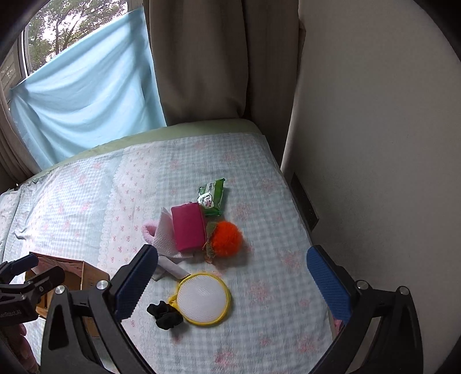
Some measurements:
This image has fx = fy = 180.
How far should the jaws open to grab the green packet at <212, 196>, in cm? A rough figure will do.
approximately 6 centimeters

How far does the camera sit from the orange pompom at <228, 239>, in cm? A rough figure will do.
approximately 33 centimeters

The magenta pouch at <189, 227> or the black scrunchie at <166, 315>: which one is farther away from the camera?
the magenta pouch

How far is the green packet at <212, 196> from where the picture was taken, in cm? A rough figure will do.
approximately 41 centimeters

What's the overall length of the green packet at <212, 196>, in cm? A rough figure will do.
approximately 9 centimeters

